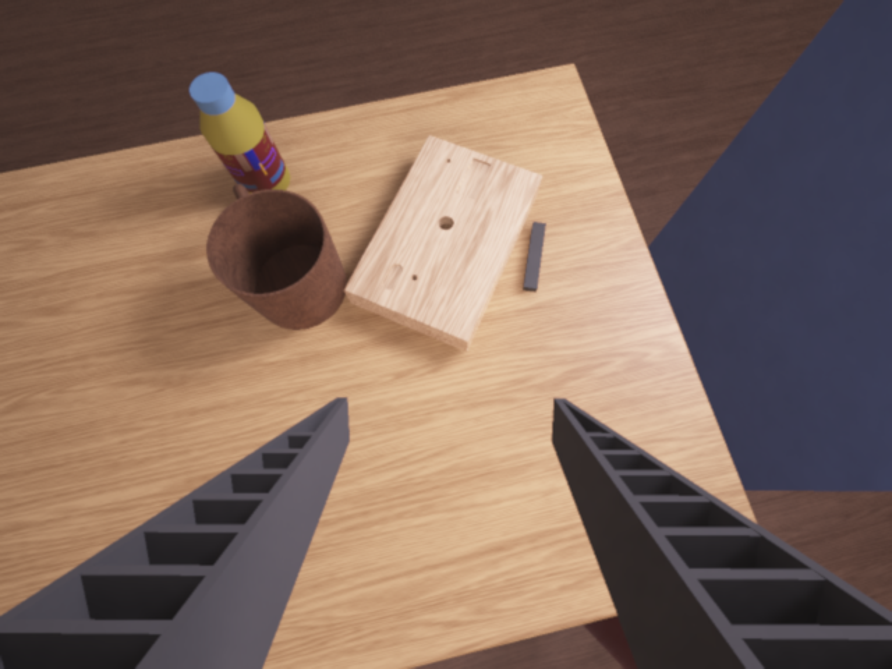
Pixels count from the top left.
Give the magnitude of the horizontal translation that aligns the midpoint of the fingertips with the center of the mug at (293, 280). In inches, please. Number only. 8.5
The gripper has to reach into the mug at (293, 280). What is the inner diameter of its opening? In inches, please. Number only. 3.5
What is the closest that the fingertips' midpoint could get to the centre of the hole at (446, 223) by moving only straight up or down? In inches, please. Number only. 8.3
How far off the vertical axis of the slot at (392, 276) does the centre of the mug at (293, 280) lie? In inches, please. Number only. 3.6
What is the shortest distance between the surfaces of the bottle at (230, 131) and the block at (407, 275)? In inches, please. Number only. 4.6
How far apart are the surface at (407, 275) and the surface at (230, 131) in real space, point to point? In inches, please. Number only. 7.4
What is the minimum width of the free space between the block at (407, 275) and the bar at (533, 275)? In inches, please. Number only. 0.3
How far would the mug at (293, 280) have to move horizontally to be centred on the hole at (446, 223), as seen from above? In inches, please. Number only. 5.7
